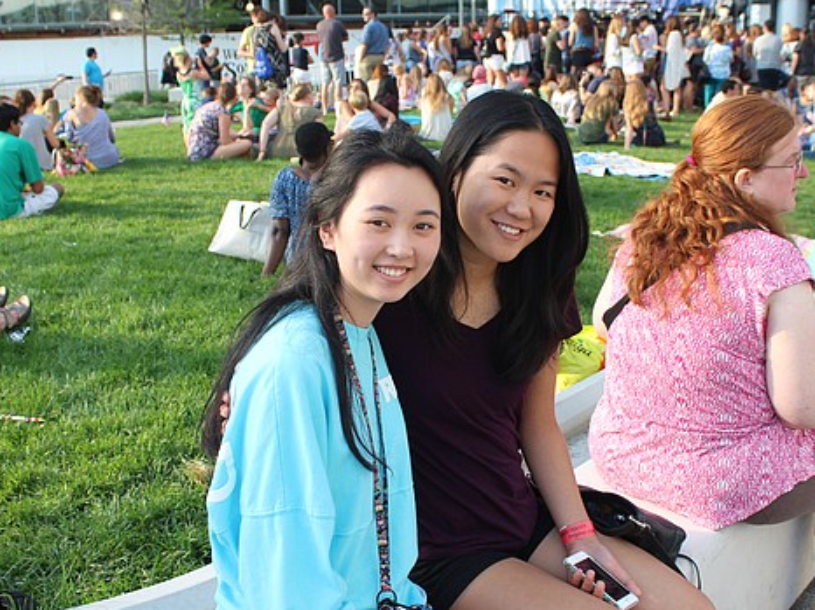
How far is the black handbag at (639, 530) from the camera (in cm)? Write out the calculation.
Opposite edges: (579, 490), (683, 543)
Physical size ≈ 31.9 cm
Size in the image = √((683 − 579)² + (543 − 490)²) = 117 px
Focal length ≈ 1020 px
Distance = focal length × physical size / size in the image = 1020 × 31.9 / 117 = 278.1 cm
